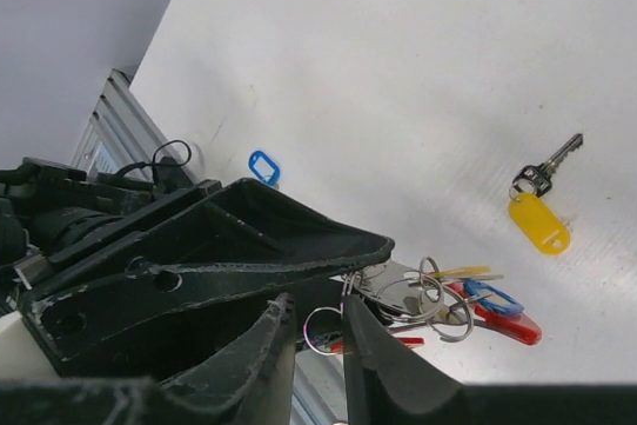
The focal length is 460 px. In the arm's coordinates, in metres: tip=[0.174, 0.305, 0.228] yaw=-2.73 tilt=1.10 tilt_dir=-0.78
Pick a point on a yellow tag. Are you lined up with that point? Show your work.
Yellow tag: pixel (531, 216)
Where the gripper would land if lowered straight down: (502, 297)
Gap right in the picture: about 0.022 m
Gap up in the picture: about 0.055 m
Picture right, in the arm's axes = (cos(yaw), sin(yaw)) = (cos(-2.73), sin(-2.73)) = (-0.916, -0.400)
Picture up, in the arm's axes = (-sin(yaw), cos(yaw)) = (0.400, -0.916)
Move = gap right * picture right + gap up * picture up = 0.022 * (-0.916, -0.400) + 0.055 * (0.400, -0.916) = (0.002, -0.059) m
Target = tip + move = (0.174, 0.305) + (0.002, -0.059) = (0.176, 0.246) m
Distance to move = sqrt(0.002^2 + (-0.059)^2) = 0.059 m
Lined up (within 0.02 m)? 0.059 >= 0.02, so no
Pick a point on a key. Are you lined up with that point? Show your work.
Key: pixel (535, 176)
Where the gripper would land if lowered straight down: (502, 297)
Gap right in the picture: about 0.025 m
Gap up in the picture: about 0.083 m
Picture right, in the arm's axes = (cos(yaw), sin(yaw)) = (cos(-2.73), sin(-2.73)) = (-0.916, -0.400)
Picture up, in the arm's axes = (-sin(yaw), cos(yaw)) = (0.400, -0.916)
Move = gap right * picture right + gap up * picture up = 0.025 * (-0.916, -0.400) + 0.083 * (0.400, -0.916) = (0.010, -0.086) m
Target = tip + move = (0.174, 0.305) + (0.010, -0.086) = (0.184, 0.219) m
Distance to move = sqrt(0.010^2 + (-0.086)^2) = 0.087 m
Lined up (within 0.02 m)? 0.087 >= 0.02, so no
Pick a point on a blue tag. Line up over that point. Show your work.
Blue tag: pixel (263, 166)
Where the gripper would land if lowered straight down: (502, 297)
Gap right in the picture: about -0.228 m
Gap up in the picture: about 0.131 m
Picture right, in the arm's axes = (cos(yaw), sin(yaw)) = (cos(-2.73), sin(-2.73)) = (-0.916, -0.400)
Picture up, in the arm's axes = (-sin(yaw), cos(yaw)) = (0.400, -0.916)
Move = gap right * picture right + gap up * picture up = -0.228 * (-0.916, -0.400) + 0.131 * (0.400, -0.916) = (0.261, -0.029) m
Target = tip + move = (0.174, 0.305) + (0.261, -0.029) = (0.435, 0.276) m
Distance to move = sqrt(0.261^2 + (-0.029)^2) = 0.263 m
Already lined up (within 0.02 m)? 0.263 >= 0.02, so no
